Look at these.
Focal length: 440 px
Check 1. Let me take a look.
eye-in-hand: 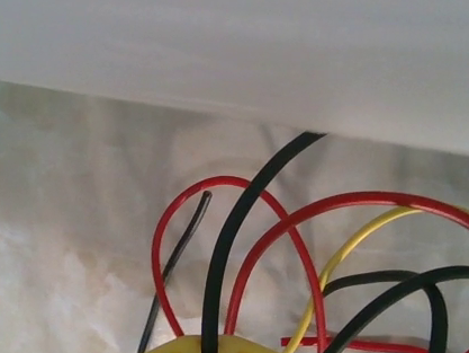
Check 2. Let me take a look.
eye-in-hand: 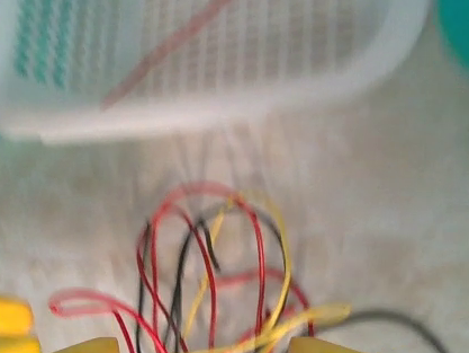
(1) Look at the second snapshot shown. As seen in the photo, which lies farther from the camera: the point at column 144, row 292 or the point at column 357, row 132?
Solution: the point at column 144, row 292
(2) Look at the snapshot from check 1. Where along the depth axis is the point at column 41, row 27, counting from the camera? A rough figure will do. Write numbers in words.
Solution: six centimetres
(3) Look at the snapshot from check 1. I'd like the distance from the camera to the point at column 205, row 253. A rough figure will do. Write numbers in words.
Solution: seventeen centimetres
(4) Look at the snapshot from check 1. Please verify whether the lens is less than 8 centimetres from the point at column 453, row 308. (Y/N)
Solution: N
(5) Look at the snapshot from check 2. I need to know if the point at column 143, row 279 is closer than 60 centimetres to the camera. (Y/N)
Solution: Y
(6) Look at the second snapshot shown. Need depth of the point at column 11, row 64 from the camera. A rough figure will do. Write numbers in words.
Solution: twenty-nine centimetres
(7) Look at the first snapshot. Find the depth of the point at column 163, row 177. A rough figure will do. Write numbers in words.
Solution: seventeen centimetres
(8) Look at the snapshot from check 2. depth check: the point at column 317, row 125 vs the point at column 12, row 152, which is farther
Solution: the point at column 12, row 152
